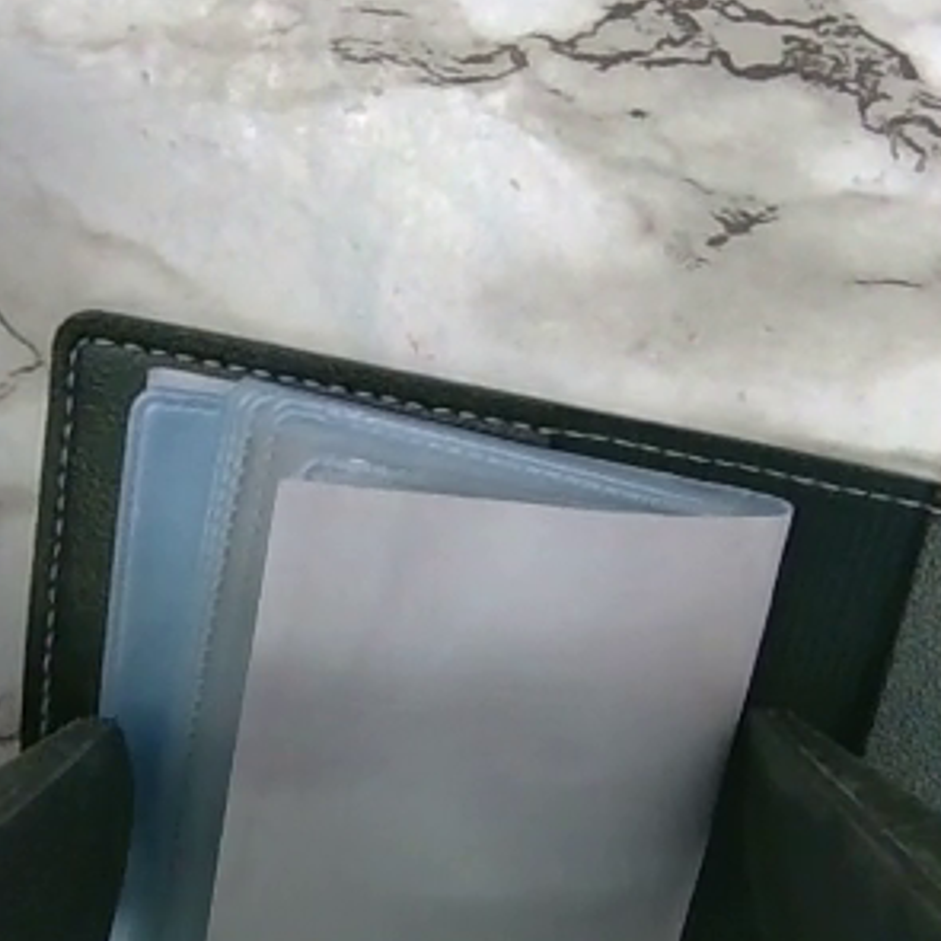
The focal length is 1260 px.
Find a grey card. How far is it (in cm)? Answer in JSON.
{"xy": [496, 687], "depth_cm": 13.2}
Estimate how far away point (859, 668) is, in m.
0.147
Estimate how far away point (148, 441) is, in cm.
14.6
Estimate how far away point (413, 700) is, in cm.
13.1
